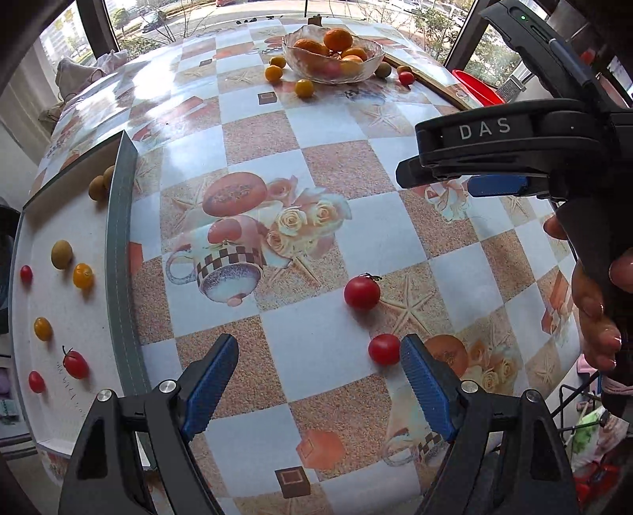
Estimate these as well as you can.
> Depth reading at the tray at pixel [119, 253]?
5.5 inches
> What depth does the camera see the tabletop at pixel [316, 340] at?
6.1 inches
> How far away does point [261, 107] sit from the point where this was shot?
8.4 inches
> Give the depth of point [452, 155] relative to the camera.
3.0 inches
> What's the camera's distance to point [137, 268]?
6.1 inches
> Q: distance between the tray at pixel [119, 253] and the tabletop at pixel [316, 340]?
6.4 inches
